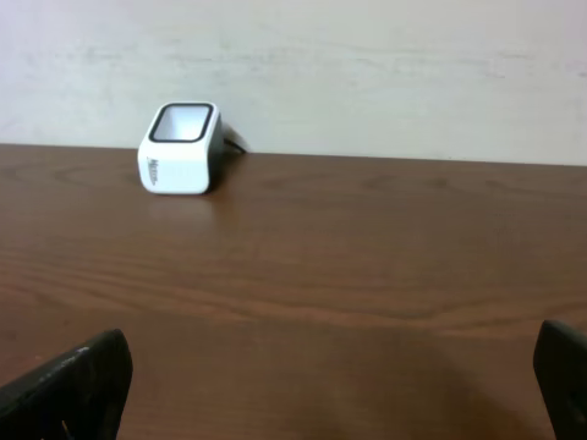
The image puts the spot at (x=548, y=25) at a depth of 46.8 centimetres.
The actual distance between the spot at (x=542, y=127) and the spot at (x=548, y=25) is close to 13.4 centimetres.
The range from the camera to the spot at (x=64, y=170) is 60.3 centimetres.
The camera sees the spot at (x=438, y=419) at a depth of 24.2 centimetres.
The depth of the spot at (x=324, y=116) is 58.2 centimetres.
